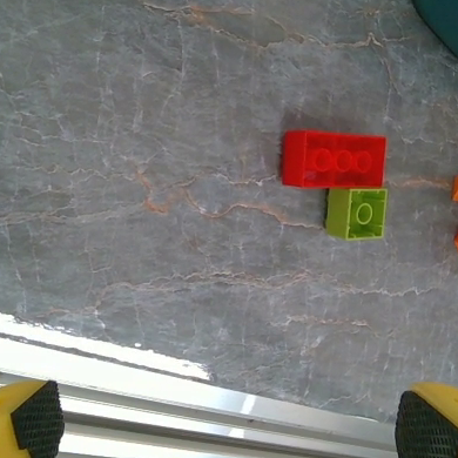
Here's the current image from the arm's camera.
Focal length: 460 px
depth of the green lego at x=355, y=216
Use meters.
0.284
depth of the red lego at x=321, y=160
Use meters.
0.266
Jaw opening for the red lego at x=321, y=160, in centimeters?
3.1
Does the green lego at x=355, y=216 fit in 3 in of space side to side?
Yep
